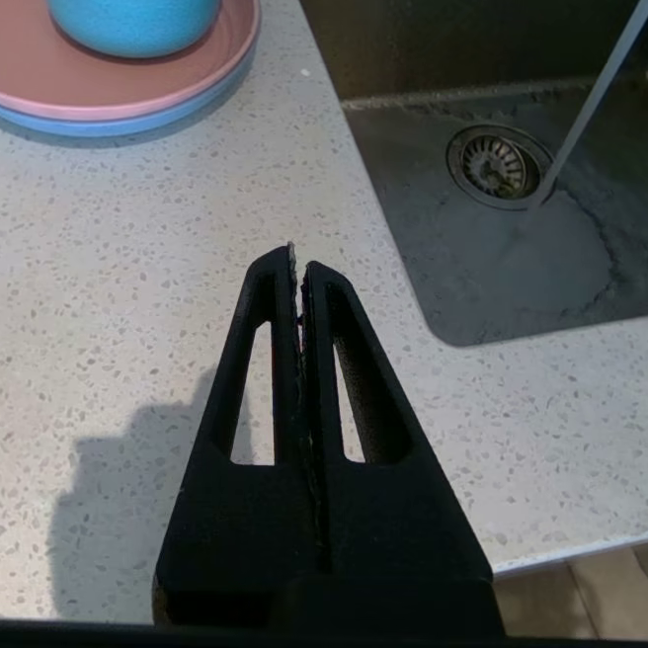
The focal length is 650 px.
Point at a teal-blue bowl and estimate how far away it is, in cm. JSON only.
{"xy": [146, 9], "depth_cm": 33.2}
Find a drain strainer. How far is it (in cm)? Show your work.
Position in the image: (498, 160)
Opposite edges: (450, 143), (538, 184)
Span in the image = √((538 - 450)² + (184 - 143)²) = 97 px
Physical span ≈ 9.6 cm
Distance from the camera = focal length · physical span / span in the image = 650 · 9.6 / 97 = 64.3 cm
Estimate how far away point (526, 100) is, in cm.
70.6
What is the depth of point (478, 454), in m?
0.26
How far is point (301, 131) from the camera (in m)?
0.35
